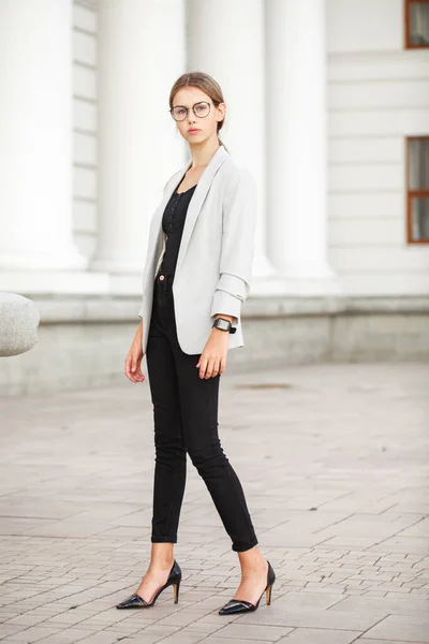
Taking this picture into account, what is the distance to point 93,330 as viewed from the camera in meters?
28.4

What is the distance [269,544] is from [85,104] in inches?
905

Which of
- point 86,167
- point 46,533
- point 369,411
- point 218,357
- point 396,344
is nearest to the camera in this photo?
point 218,357

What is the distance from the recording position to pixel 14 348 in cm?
877

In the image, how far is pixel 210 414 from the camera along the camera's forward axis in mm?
9113

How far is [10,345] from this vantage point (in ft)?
28.6

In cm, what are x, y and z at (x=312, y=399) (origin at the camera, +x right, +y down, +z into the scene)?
(100, 79, 2641)

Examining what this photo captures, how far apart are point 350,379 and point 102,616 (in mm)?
23993

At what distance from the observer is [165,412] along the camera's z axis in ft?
30.4

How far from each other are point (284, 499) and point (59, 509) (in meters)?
1.30

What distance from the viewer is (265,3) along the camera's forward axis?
133 feet

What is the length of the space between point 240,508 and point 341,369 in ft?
92.1

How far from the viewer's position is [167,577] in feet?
30.6

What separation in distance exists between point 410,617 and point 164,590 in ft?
4.38

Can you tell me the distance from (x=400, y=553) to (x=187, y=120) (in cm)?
252

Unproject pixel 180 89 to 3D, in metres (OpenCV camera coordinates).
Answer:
(-0.12, -0.83, 9.25)

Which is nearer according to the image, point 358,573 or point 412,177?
point 358,573

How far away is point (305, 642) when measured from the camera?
8.21m

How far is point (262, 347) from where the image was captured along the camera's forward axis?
3634cm

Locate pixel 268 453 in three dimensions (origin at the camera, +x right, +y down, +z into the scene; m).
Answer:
(0.37, 0.90, 17.62)

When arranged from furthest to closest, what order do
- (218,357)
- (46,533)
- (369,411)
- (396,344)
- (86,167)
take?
(396,344)
(86,167)
(369,411)
(46,533)
(218,357)

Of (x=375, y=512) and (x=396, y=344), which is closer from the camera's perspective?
(x=375, y=512)
